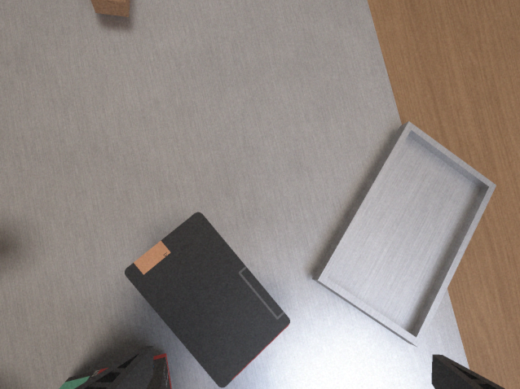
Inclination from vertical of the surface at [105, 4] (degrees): 0
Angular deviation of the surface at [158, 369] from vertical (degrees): 0
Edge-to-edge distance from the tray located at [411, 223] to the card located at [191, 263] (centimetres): 2.6
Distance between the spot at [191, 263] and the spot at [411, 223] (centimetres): 14.2
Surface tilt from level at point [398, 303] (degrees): 0
